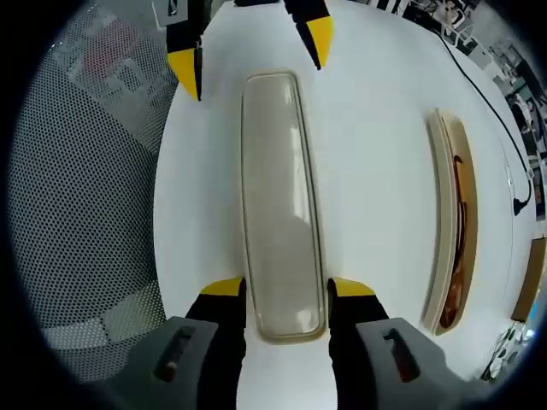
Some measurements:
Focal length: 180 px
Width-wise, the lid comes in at 0.053 m.
